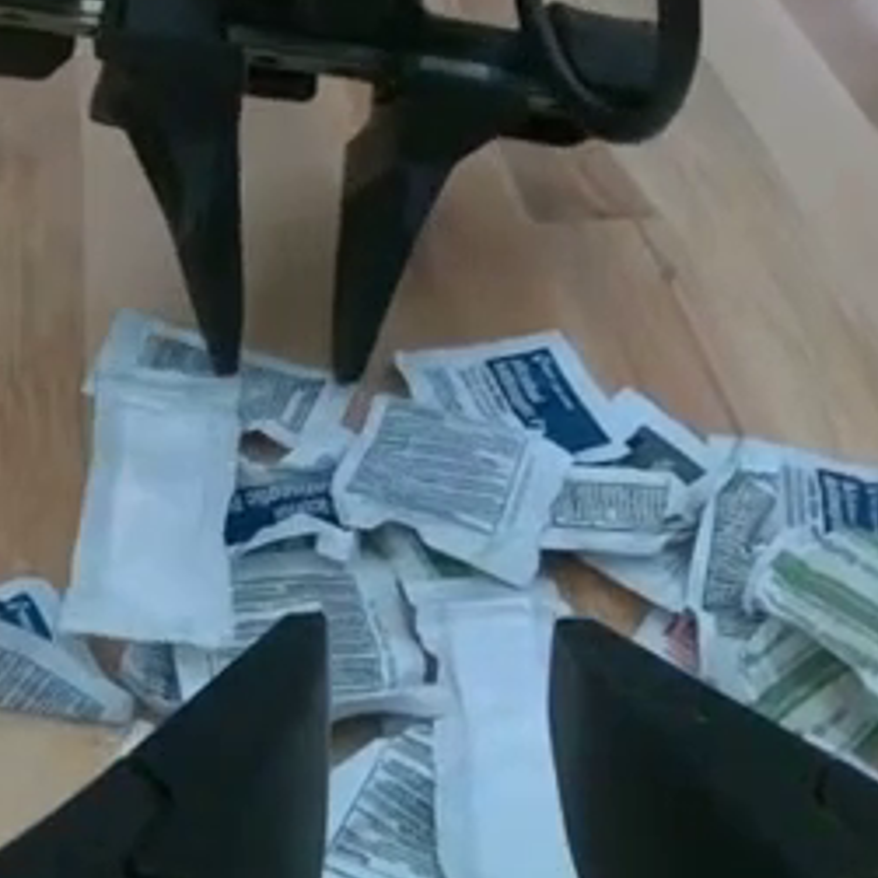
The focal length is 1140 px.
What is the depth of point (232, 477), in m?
0.258
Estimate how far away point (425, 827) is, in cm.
20.5
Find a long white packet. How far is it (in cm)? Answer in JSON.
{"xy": [148, 578], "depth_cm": 24.0}
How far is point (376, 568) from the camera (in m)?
0.245
